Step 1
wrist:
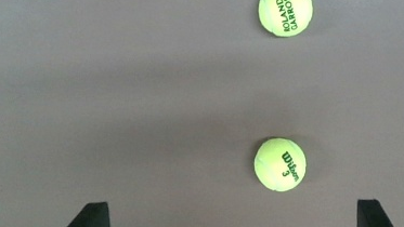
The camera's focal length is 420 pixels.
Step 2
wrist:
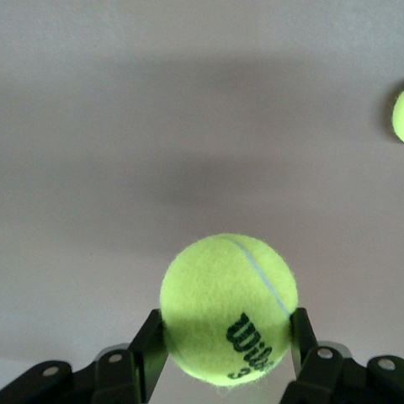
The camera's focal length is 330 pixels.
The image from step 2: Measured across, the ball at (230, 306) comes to 0.056 meters.
